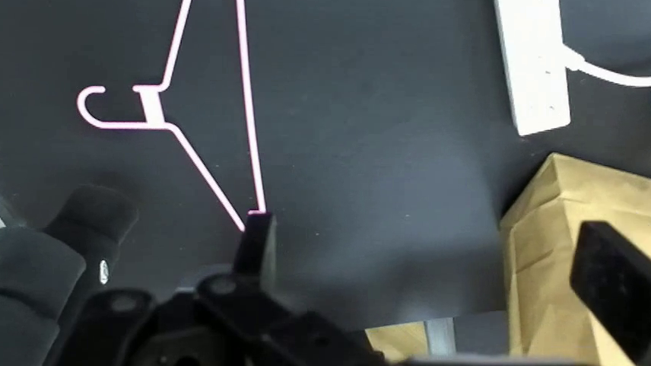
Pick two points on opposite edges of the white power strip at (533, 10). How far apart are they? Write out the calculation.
Real span ≈ 5.5 cm
Opposite edges: (498, 16), (559, 7)
Span in the image = √((559 − 498)² + (16 − 7)²) = 62 px
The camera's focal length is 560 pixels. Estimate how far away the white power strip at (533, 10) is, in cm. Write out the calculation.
Depth = focal length × real span ÷ span in the image = 560 × 5.5 ÷ 62 = 49.7 cm
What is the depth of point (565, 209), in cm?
57.4
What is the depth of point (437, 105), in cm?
61.5
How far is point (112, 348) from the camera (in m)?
0.10
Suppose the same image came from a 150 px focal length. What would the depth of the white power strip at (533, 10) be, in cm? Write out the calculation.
Depth = focal length × real span ÷ span in the image = 150 × 5.5 ÷ 62 = 13.3 cm
